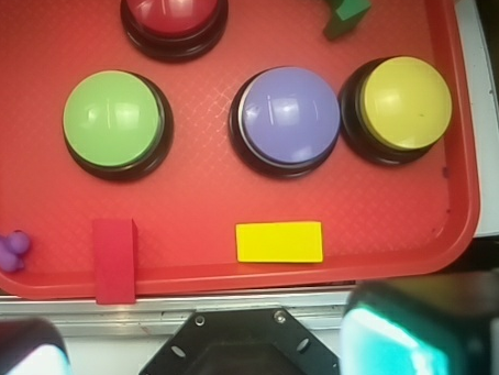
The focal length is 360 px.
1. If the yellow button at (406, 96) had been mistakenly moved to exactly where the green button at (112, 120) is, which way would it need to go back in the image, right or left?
right
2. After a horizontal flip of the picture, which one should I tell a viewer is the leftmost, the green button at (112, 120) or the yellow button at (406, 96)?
the yellow button
